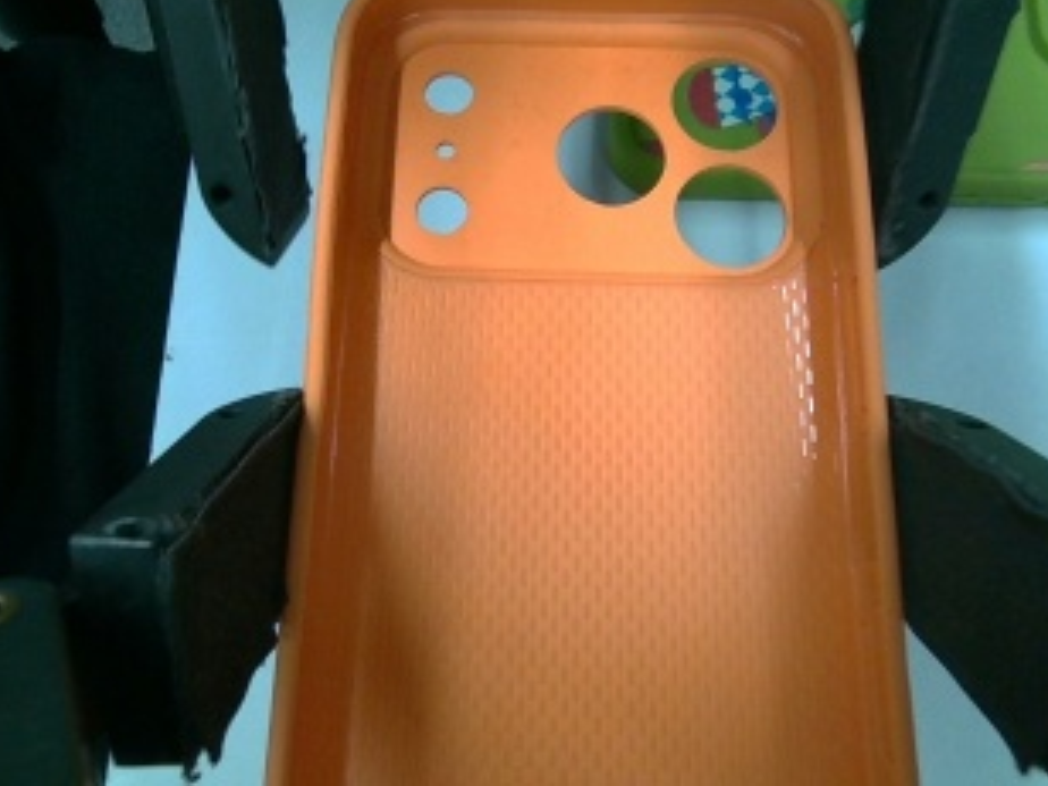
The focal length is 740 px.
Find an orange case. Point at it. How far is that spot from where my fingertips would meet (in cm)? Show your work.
Where the fingertips would meet: at (571, 420), depth ≈ 11.2 cm
Orange case: at (597, 580), depth ≈ 8.5 cm
Forward = object depth - fingertip depth = 8.5 - 11.2 = -2.7 cm
Right of the fingertips ≈ 0.1 cm
Down from the fingertips ≈ 1.7 cm
Distance = √(forward² + right² + down²) = √((-2.7)² + 0.1² + 1.7²) = 3.2 cm
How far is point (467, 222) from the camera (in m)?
0.096
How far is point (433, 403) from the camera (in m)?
0.091
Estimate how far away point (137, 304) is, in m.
0.277
